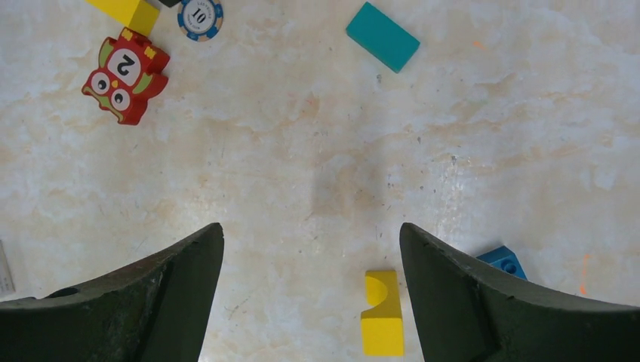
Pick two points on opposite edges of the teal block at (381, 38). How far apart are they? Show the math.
Physical size ≈ 2.7 cm
Opposite edges: (370, 53), (394, 22)
Size in the image = sqrt((394 - 370)^2 + (53 - 22)^2) = 39 px
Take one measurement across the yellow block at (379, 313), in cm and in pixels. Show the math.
Physical size ≈ 2.4 cm
Opposite edges: (361, 314), (401, 312)
Size in the image = sqrt((401 - 361)^2 + (314 - 312)^2) = 40 px
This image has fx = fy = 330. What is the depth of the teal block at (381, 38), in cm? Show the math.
Depth = focal length * physical size / size in the image = 330 * 2.7 / 39 = 22.8 cm
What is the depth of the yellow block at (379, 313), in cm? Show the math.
Depth = focal length * physical size / size in the image = 330 * 2.4 / 40 = 19.8 cm
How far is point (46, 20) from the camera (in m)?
0.294
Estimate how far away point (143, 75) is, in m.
0.264
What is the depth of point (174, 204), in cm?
29.2
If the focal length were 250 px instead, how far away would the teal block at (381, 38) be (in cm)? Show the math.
Depth = focal length * physical size / size in the image = 250 * 2.7 / 39 = 17.3 cm
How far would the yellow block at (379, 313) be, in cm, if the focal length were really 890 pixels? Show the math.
Depth = focal length * physical size / size in the image = 890 * 2.4 / 40 = 53.4 cm
